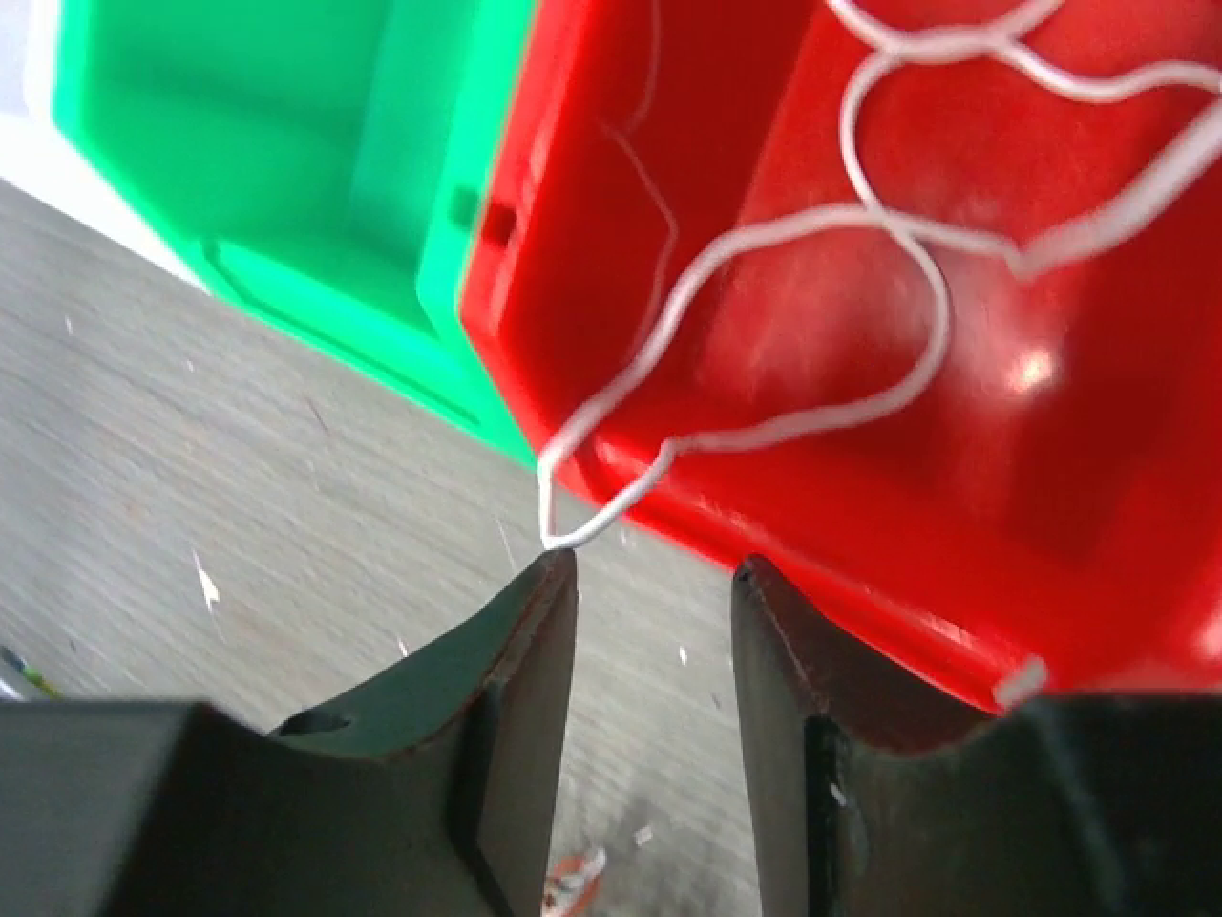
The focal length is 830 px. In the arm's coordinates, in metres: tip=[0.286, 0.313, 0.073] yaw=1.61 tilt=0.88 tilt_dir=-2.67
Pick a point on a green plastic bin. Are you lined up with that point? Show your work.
Green plastic bin: at (285, 123)
Spot straight below the gripper: (692, 551)
Offset right in the image ≈ -0.122 m
Offset up in the image ≈ 0.103 m
Image right, in the arm's axes = (cos(yaw), sin(yaw)) = (cos(1.61), sin(1.61)) = (-0.039, 0.999)
Image up, in the arm's axes = (-sin(yaw), cos(yaw)) = (-0.999, -0.039)
Move = offset right × image right + offset up × image up = -0.122 × (-0.039, 0.999) + 0.103 × (-0.999, -0.039) = (-0.098, -0.126) m
Target = tip + move = (0.286, 0.313) + (-0.098, -0.126) = (0.188, 0.187) m
Distance to move = √((-0.098)² + (-0.126)²) = 0.160 m
Lined up (within 0.02 m)? 0.160 ≥ 0.02, so no
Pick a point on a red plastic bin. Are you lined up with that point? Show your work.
Red plastic bin: at (1077, 520)
Spot straight below the gripper: (692, 551)
Offset right in the image ≈ 0.069 m
Offset up in the image ≈ 0.005 m
Image right, in the arm's axes = (cos(yaw), sin(yaw)) = (cos(1.61), sin(1.61)) = (-0.039, 0.999)
Image up, in the arm's axes = (-sin(yaw), cos(yaw)) = (-0.999, -0.039)
Move = offset right × image right + offset up × image up = 0.069 × (-0.039, 0.999) + 0.005 × (-0.999, -0.039) = (-0.008, 0.069) m
Target = tip + move = (0.286, 0.313) + (-0.008, 0.069) = (0.278, 0.382) m
Distance to move = √((-0.008)² + 0.069²) = 0.069 m
Lined up (within 0.02 m)? 0.069 ≥ 0.02, so no
